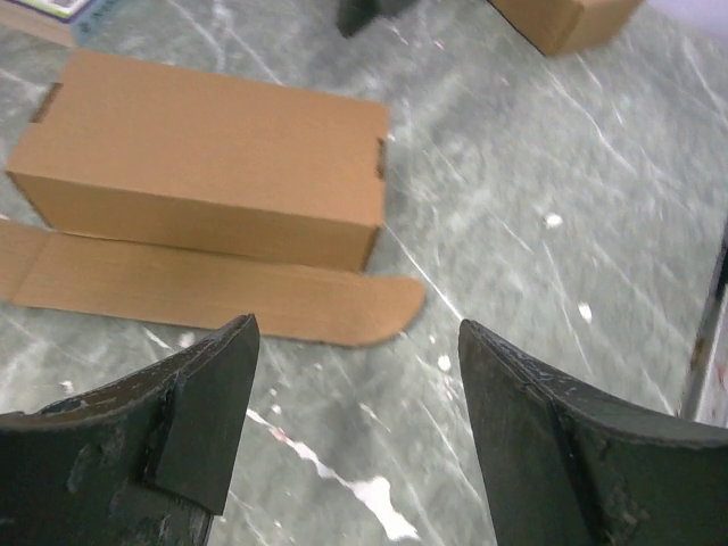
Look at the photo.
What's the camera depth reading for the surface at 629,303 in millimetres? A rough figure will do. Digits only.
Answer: 297
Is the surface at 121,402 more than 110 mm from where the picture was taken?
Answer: nope
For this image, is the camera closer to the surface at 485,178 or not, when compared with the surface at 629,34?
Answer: yep
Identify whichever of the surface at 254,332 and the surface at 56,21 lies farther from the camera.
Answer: surface at 56,21
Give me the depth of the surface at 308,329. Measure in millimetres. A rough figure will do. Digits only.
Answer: 244
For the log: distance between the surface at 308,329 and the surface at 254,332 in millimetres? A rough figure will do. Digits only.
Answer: 100
